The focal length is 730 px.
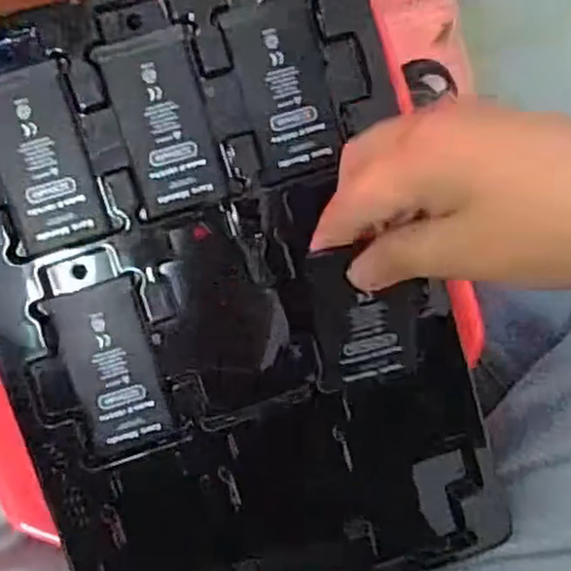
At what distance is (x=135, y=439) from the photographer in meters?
0.371

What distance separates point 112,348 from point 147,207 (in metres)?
0.073

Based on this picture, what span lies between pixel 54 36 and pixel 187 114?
71 mm

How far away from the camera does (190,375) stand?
0.373m

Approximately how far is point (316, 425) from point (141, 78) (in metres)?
0.195

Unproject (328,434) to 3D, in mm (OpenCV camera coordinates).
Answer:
(22, 78, 381)

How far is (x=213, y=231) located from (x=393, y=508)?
6.97 inches

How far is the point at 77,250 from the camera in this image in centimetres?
35.5

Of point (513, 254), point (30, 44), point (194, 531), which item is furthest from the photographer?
point (194, 531)

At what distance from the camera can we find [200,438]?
0.375 m

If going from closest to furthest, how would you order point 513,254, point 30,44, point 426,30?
point 513,254, point 30,44, point 426,30

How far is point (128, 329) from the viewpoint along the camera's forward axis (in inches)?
14.34

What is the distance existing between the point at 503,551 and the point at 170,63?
12.19 inches

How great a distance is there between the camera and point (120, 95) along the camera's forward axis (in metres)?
0.349

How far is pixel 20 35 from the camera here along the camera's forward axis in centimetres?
34.0

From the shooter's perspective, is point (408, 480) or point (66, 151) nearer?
point (66, 151)

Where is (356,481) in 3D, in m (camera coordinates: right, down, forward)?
(0.038, 0.104, 0.388)

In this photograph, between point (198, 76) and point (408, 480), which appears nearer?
point (198, 76)

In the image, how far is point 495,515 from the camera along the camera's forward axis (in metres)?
0.399

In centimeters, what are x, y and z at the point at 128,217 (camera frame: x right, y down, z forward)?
(-7.7, -3.4, 35.6)

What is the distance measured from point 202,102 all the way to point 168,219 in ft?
0.196

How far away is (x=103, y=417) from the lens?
36.6 centimetres

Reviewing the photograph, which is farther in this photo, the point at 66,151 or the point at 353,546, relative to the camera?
the point at 353,546
